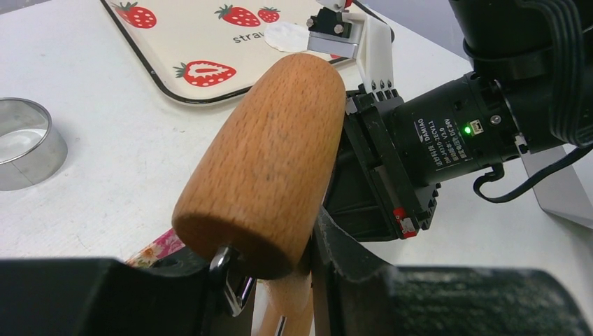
When the point at [219, 280] and the point at [382, 78] are compared by distance to the camera, the closer is the point at [219, 280].
The wooden roller at [268, 161] appears at a camera distance of seventy millimetres.
Measured from the camera, the closer of the point at [35, 185] and the point at [62, 14] is the point at [35, 185].
Weighing the point at [286, 255] against the point at [252, 61] for camera distance, the nearer is the point at [286, 255].
In camera coordinates, the point at [103, 51] has a depth of three hundred forty-seven millimetres.
